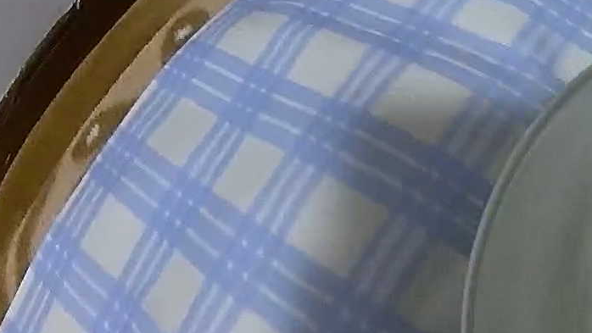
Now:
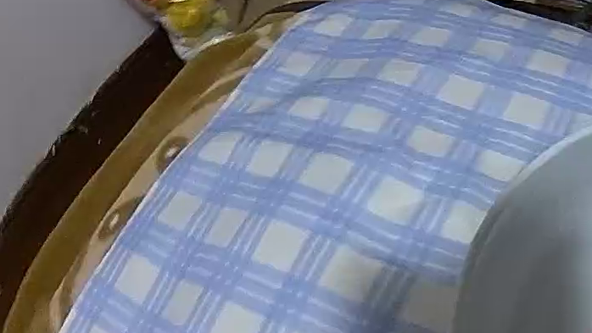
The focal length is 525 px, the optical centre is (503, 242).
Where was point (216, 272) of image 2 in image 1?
[226, 253]
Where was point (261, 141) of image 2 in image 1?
[317, 31]
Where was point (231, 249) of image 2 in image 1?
[251, 216]
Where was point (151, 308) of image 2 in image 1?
[128, 293]
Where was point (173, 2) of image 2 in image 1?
out of view
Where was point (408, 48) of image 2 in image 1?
out of view
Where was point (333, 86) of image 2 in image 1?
out of view
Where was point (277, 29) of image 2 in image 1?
out of view
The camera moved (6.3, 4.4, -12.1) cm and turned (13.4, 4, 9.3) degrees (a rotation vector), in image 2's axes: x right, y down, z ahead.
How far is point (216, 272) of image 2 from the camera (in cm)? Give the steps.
Same point in image 1: (226, 253)
Lens distortion: too large to triangulate
Estimated depth ≈ 28.4 cm
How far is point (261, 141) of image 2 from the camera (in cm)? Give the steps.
Same point in image 1: (317, 31)
Lens distortion: too large to triangulate
Estimated depth ≈ 33.9 cm
